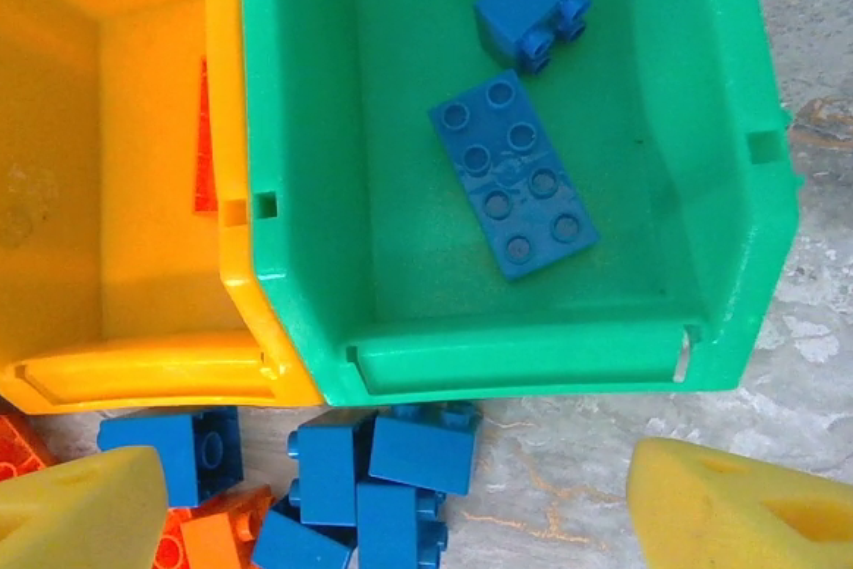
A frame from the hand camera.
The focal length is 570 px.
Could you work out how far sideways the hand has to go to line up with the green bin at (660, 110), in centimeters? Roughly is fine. Probably 8cm right.
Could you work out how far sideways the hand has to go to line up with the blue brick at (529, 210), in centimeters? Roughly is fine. Probably 4cm right.
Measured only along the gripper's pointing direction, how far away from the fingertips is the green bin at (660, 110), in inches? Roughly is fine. It's 4in.
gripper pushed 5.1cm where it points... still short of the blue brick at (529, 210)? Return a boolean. true
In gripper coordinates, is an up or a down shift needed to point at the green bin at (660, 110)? You'd move up.
